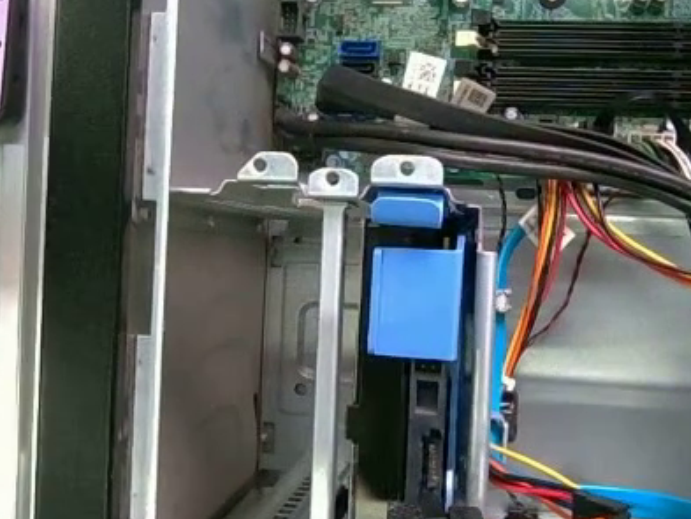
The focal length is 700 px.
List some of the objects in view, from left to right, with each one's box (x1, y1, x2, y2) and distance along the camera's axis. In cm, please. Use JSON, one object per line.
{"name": "blue plastic latch", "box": [367, 236, 464, 362], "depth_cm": 16.6}
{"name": "blue plastic latch", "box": [369, 190, 447, 229], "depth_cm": 16.2}

